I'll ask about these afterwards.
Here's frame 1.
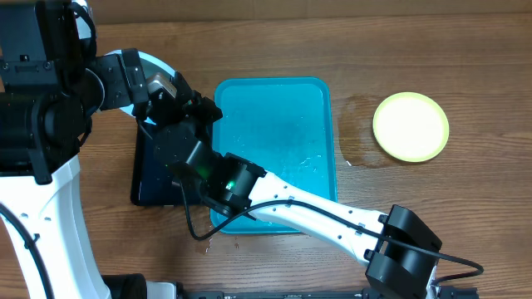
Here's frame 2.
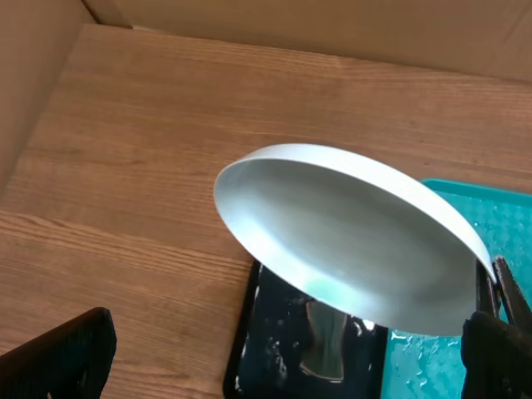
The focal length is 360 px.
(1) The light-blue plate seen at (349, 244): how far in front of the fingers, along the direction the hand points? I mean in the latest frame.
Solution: 15.0 cm
